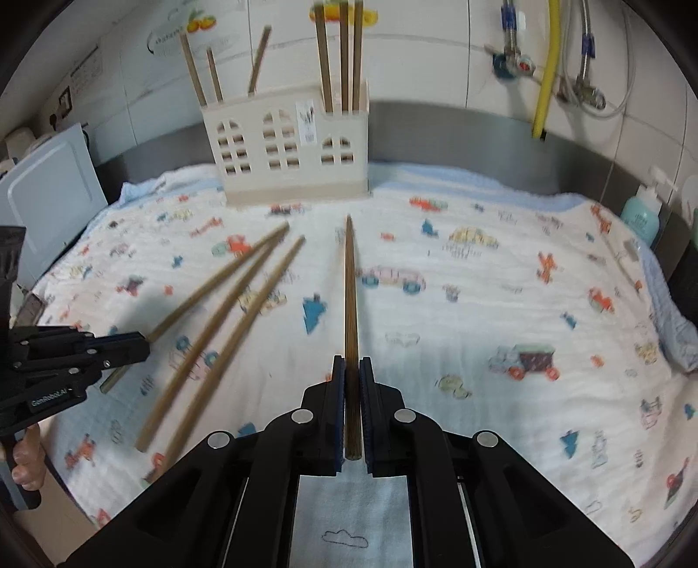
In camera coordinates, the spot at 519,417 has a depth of thirteen centimetres.
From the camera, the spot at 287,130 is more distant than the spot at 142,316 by five centimetres.
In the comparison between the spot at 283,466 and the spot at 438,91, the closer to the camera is the spot at 283,466.
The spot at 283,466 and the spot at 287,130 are thirty centimetres apart.
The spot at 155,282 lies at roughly twenty-three centimetres from the camera.
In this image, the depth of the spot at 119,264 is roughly twenty-six centimetres.
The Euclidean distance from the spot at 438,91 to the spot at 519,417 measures forty-two centimetres.
